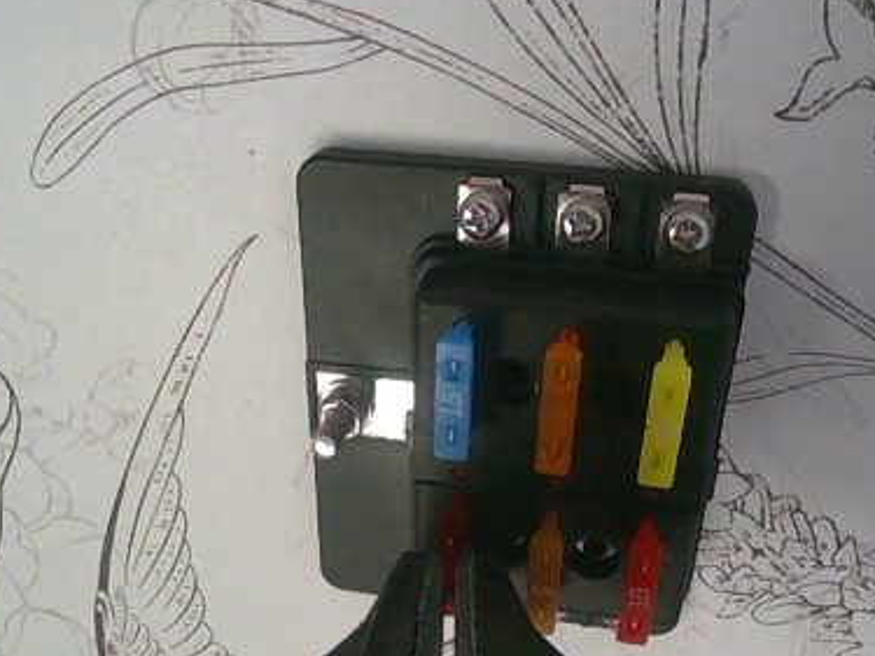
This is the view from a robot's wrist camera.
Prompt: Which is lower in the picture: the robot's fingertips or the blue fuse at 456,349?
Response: the robot's fingertips

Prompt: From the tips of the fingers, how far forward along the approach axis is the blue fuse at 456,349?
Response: 19 mm

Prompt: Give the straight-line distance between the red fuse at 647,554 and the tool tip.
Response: 37 mm

